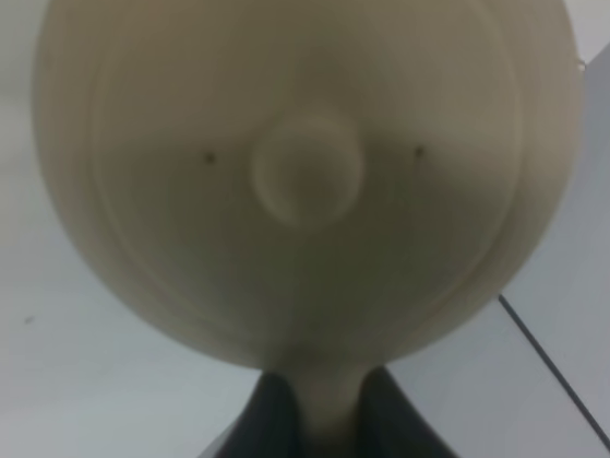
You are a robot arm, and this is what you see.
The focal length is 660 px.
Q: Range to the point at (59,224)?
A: It's about 24.0 cm away.
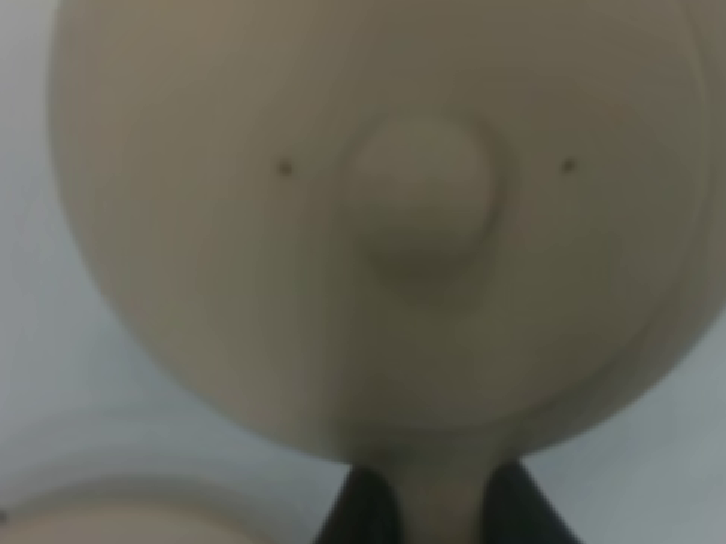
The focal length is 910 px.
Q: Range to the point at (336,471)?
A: It's about 24.2 cm away.
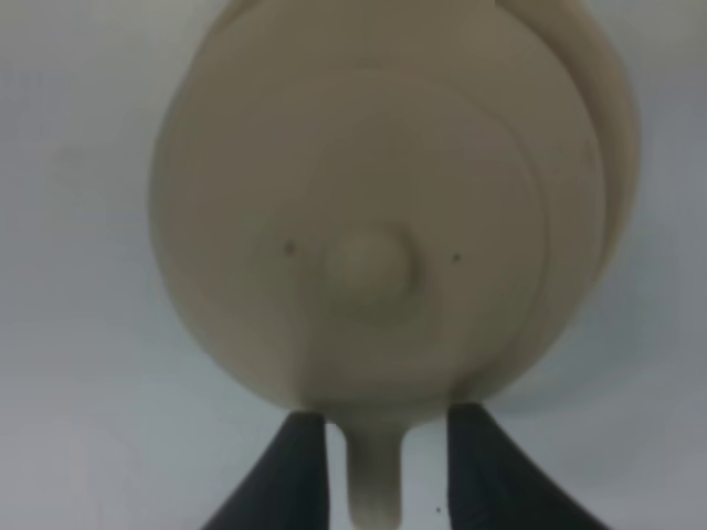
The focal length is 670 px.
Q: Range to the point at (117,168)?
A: It's about 18.0 cm away.
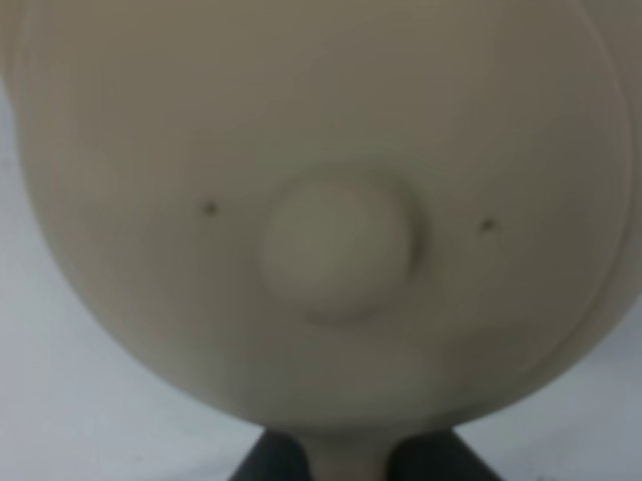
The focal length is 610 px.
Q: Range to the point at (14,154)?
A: It's about 13.8 cm away.
